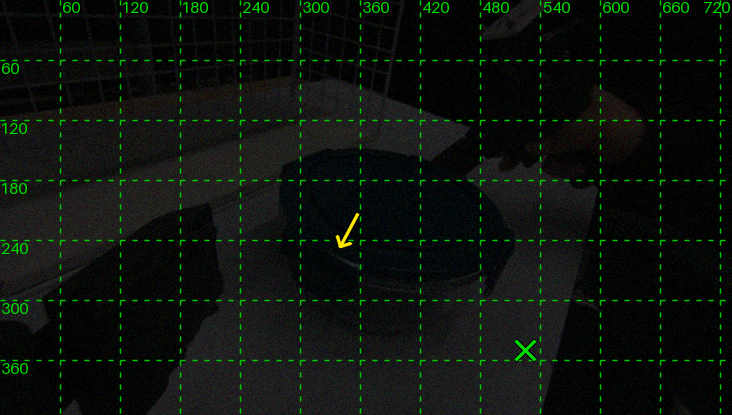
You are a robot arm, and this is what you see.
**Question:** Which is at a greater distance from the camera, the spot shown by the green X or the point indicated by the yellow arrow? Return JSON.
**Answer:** {"value": "spot shown by the green X"}

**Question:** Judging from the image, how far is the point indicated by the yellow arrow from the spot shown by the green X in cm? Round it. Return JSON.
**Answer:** {"value_cm": 15}

